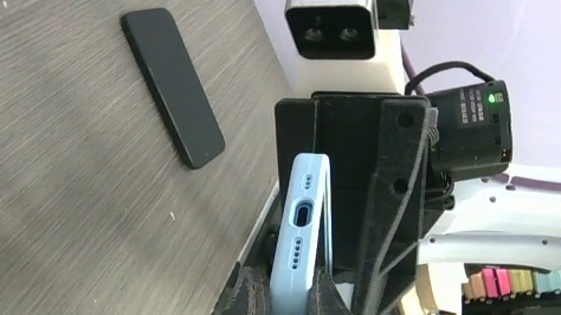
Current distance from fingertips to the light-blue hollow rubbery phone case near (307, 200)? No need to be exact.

Something like 1 inch.

